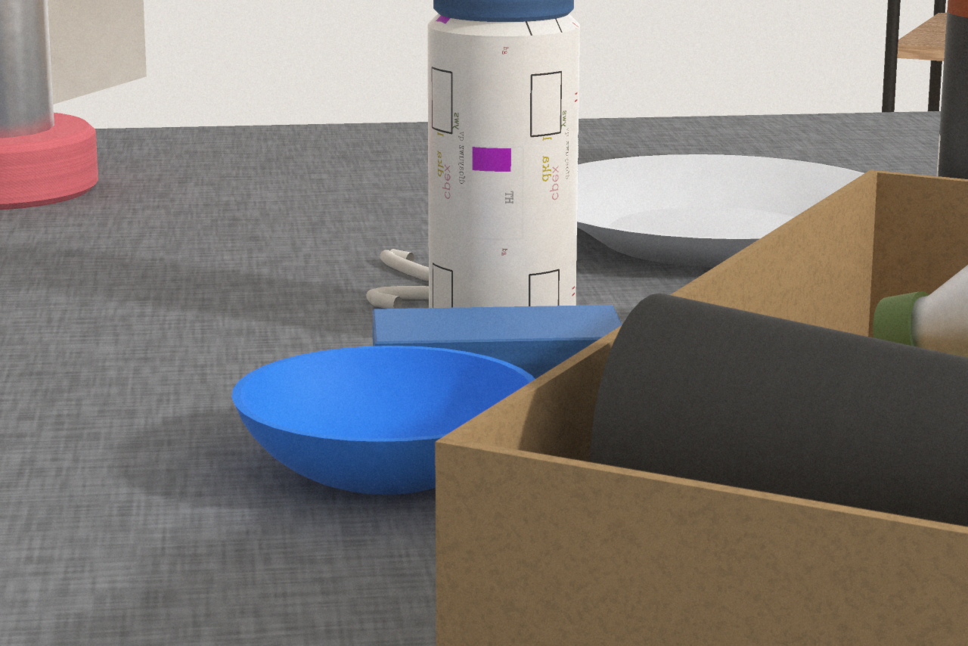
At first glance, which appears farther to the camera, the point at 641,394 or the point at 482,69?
the point at 482,69

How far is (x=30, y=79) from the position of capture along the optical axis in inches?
45.41

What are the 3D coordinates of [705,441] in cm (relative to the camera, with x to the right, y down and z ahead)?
(5.9, 3.2, 57.5)

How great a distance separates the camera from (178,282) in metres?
1.00

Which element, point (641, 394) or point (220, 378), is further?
point (220, 378)

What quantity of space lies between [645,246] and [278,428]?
1.150 feet

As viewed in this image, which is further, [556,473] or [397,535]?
[397,535]

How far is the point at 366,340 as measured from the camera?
912 millimetres

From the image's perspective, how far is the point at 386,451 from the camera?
70.1 centimetres

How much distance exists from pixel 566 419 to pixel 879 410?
0.10 meters

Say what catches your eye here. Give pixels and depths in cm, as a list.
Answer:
- bowl [370, 409]: 79.1 cm

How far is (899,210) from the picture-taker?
34.62 inches

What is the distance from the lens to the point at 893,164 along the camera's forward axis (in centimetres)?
126.0

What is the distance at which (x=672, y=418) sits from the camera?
1.898ft

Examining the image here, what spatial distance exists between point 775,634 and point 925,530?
0.05 m

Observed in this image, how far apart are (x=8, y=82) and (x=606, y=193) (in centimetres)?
32.4

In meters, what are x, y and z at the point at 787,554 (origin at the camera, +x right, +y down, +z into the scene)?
(0.074, 0.056, 0.521)

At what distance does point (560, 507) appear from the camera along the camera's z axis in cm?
54.7
